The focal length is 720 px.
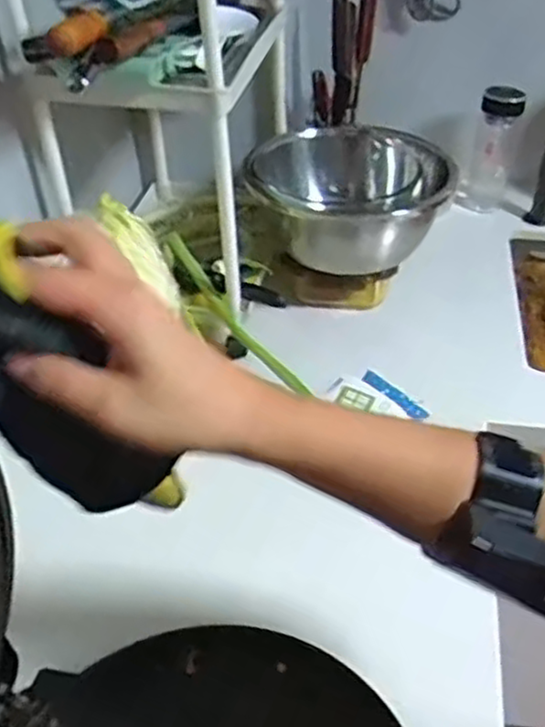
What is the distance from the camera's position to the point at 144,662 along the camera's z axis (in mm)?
514

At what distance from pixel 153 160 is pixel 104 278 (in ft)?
2.563

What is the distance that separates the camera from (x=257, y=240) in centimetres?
97.5

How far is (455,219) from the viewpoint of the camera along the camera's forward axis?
1.096 m

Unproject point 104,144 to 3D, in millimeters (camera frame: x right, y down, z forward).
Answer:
(-228, -300, 1030)

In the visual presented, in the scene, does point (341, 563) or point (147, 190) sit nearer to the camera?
point (341, 563)

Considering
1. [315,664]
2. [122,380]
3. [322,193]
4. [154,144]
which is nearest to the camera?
[122,380]

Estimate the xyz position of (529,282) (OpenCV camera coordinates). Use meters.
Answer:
(0.392, -0.124, 1.070)

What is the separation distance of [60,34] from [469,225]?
0.716 meters

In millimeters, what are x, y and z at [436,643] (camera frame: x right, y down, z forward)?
(137, 234, 578)

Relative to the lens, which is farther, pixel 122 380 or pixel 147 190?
pixel 147 190

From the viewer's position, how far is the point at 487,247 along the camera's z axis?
3.457 ft

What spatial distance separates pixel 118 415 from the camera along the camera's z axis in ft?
1.033

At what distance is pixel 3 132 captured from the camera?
29.12 inches

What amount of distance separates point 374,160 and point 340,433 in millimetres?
644

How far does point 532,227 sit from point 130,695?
89.0cm

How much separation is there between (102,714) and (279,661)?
0.410 ft

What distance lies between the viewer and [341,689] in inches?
19.34

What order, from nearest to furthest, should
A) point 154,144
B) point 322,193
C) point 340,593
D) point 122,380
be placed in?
point 122,380 < point 340,593 < point 322,193 < point 154,144

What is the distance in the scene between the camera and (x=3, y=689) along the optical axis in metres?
0.478

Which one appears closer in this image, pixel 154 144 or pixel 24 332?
pixel 24 332

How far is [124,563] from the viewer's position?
61.7cm

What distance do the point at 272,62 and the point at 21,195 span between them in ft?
1.209
